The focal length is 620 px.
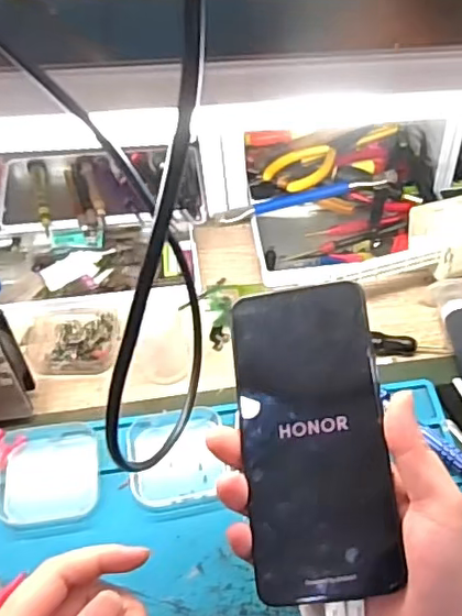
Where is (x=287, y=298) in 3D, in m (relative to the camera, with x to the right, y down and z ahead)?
(0.032, -0.004, 0.334)

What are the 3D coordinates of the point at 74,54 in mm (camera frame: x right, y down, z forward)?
(-60, -101, 275)

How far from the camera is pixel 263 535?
0.988 feet

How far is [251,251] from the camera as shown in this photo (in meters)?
0.57

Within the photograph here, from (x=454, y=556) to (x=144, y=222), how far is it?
0.41 metres

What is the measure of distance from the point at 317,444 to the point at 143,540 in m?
0.15

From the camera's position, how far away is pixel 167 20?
0.28m

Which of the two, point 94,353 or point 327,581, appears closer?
point 327,581

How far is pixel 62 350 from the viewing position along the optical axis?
1.611 ft

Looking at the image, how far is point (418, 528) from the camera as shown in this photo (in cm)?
27.8

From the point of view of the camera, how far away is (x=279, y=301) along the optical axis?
1.097 ft

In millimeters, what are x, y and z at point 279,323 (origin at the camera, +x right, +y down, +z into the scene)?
(28, 9, 331)

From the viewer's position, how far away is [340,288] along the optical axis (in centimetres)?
32.8

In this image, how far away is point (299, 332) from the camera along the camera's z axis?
327mm

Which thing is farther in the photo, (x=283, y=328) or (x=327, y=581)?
(x=283, y=328)

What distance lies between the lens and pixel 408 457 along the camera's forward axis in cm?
28.6

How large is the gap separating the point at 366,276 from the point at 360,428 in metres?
0.20

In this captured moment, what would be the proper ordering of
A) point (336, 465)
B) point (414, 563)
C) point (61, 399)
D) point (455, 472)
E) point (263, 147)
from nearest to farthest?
point (414, 563) < point (336, 465) < point (455, 472) < point (61, 399) < point (263, 147)

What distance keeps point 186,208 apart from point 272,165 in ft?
0.30

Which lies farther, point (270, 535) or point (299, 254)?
point (299, 254)

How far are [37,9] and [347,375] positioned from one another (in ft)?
0.67

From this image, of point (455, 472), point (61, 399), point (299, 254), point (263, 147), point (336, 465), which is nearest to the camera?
point (336, 465)

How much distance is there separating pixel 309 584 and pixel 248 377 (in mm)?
108
